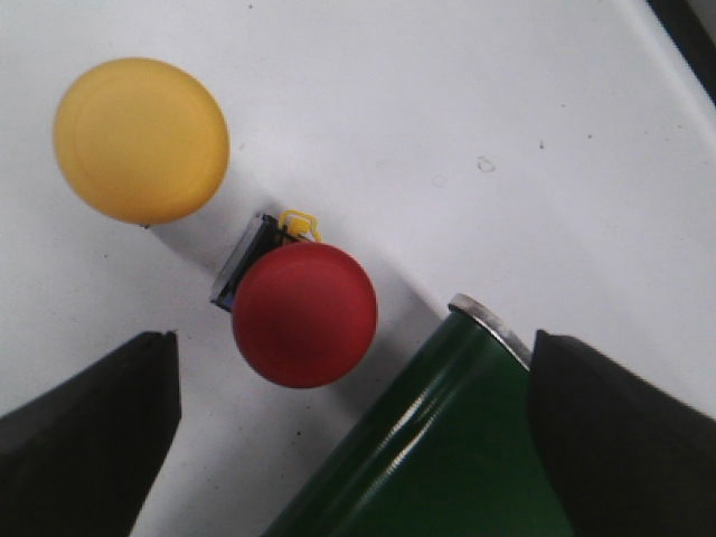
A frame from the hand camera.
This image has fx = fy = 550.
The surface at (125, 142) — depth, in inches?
5.0 in
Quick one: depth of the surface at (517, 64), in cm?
24.7 cm
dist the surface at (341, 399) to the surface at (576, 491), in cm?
14.6 cm
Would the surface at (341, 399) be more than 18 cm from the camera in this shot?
yes
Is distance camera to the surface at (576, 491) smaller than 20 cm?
yes
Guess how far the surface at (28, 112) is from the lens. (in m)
0.187 m
